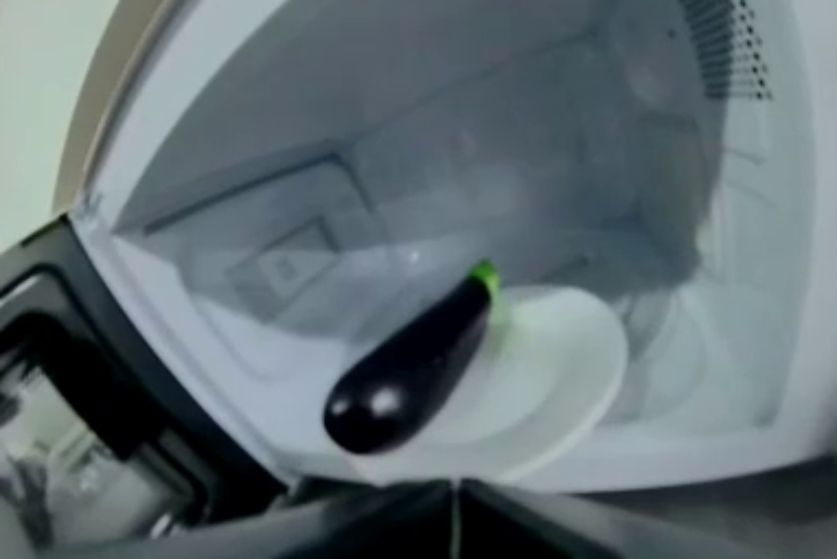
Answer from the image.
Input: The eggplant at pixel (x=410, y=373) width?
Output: 3.8cm.
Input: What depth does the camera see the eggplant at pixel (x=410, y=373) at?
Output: 14.4cm.
